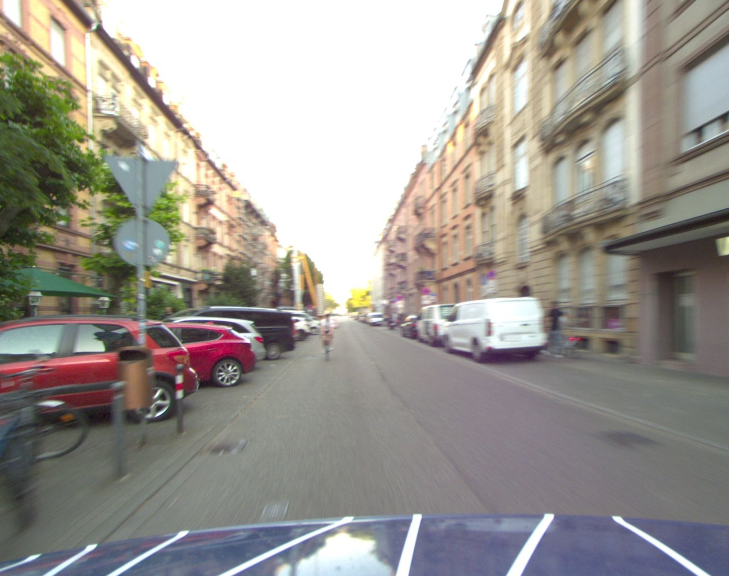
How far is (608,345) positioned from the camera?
10901mm

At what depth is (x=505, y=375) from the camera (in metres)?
9.54

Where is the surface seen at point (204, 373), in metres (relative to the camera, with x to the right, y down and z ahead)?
(-3.37, 1.87, 8.87)

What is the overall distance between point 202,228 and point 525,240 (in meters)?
27.3

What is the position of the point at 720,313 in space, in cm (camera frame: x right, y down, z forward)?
(742, 49, 712)

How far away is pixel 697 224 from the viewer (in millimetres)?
6572

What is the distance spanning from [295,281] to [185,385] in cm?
5775

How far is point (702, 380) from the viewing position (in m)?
7.33

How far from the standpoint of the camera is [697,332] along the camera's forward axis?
7577mm

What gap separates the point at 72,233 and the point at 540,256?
816 inches

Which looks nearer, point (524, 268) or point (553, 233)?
point (553, 233)

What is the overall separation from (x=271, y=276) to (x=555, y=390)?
6481 centimetres

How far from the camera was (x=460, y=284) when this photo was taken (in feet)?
85.4

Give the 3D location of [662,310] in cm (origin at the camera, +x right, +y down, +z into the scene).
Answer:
(755, 53, 887)

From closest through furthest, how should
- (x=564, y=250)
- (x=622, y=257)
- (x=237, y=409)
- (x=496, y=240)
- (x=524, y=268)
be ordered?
(x=237, y=409)
(x=622, y=257)
(x=564, y=250)
(x=524, y=268)
(x=496, y=240)

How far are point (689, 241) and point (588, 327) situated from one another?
16.5 ft

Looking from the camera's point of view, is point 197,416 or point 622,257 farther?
point 622,257

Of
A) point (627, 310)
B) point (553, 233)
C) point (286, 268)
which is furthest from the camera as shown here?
point (286, 268)

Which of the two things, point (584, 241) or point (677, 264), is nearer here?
point (677, 264)

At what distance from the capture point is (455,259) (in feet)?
91.2

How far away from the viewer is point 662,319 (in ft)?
29.1

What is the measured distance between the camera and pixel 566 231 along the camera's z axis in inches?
485

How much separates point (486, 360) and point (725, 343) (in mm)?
5629
